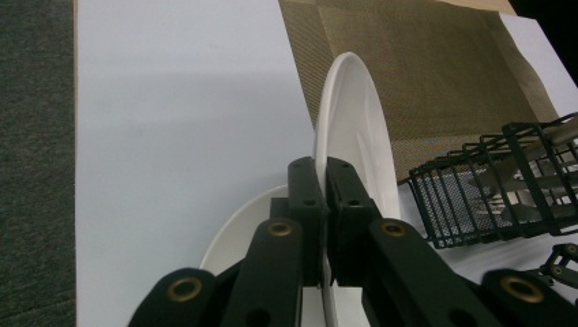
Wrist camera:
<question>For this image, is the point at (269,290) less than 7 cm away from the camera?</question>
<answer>Yes.</answer>
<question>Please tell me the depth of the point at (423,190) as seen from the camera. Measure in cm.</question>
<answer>31.4 cm.</answer>
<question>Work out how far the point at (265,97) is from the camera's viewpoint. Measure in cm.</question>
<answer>30.8 cm.</answer>
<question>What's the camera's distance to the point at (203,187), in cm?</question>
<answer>25.3 cm.</answer>
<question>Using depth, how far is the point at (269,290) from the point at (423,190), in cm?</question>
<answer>30.0 cm.</answer>
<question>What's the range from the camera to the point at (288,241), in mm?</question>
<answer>67 mm.</answer>
